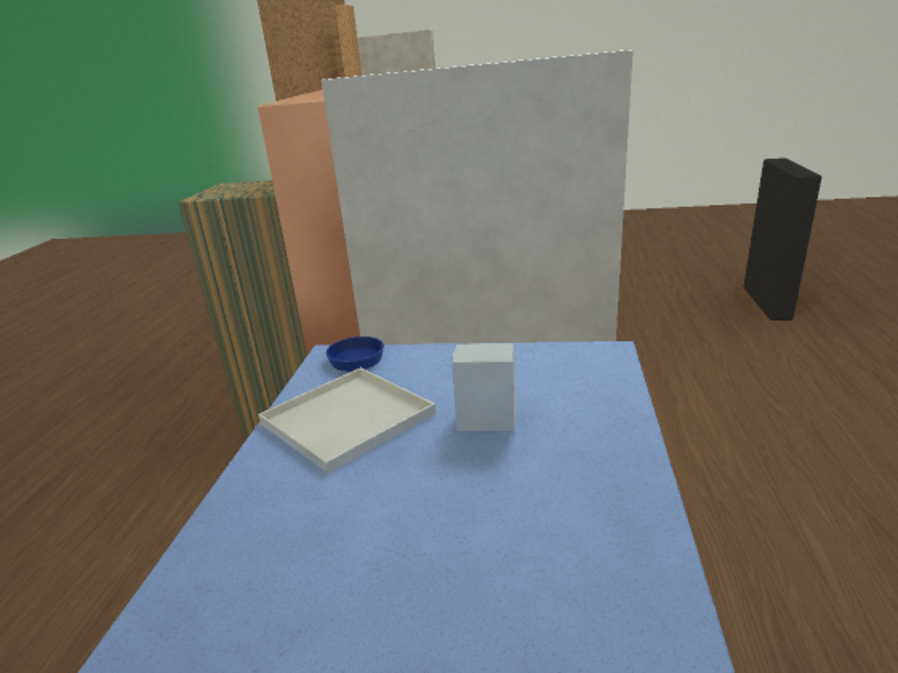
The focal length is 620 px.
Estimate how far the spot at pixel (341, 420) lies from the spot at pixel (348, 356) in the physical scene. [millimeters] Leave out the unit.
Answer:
192
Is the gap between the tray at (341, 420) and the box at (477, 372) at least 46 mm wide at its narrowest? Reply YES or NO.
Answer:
NO
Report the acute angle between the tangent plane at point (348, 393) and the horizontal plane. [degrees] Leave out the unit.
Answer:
1
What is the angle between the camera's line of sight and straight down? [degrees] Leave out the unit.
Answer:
66
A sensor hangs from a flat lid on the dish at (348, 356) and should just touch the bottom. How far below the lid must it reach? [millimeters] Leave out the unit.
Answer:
16
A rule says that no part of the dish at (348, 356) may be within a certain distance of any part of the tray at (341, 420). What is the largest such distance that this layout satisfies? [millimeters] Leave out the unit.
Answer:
17
